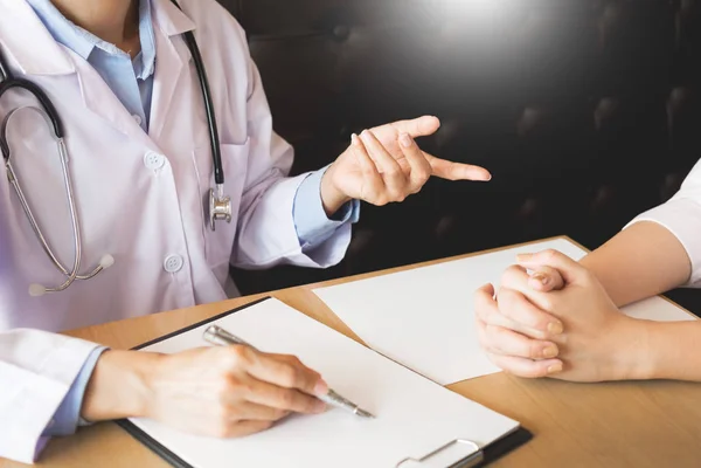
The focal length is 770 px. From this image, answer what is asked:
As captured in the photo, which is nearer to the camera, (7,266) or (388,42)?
(7,266)

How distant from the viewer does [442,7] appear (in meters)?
1.34

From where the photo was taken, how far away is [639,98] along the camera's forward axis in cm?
154

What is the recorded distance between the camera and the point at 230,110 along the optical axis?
3.61 ft

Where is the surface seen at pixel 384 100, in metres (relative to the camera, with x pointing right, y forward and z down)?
(0.06, 1.34, -0.23)

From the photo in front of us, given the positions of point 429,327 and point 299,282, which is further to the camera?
point 299,282

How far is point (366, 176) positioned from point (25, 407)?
43cm

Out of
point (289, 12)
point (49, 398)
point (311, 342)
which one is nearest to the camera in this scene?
point (49, 398)

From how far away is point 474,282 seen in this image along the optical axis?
0.88 m

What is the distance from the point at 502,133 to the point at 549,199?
189 millimetres

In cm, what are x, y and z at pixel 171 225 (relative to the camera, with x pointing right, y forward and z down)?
(-23, 97, -1)

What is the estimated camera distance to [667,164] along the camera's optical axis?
161cm

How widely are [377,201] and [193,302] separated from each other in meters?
0.29

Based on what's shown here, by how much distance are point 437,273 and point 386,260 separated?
1.80 ft

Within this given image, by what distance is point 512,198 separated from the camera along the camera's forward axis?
151 centimetres

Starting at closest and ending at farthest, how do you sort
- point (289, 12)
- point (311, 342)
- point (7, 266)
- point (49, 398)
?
point (49, 398)
point (311, 342)
point (7, 266)
point (289, 12)

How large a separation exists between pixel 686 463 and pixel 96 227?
0.67 m

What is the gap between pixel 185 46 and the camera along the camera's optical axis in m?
1.02

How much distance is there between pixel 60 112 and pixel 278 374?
46 cm

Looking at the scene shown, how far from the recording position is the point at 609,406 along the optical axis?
671 mm

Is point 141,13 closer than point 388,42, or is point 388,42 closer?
point 141,13

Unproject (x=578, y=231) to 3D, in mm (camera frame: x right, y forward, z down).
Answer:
(482, 1623, -6)

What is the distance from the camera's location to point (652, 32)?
59.3 inches
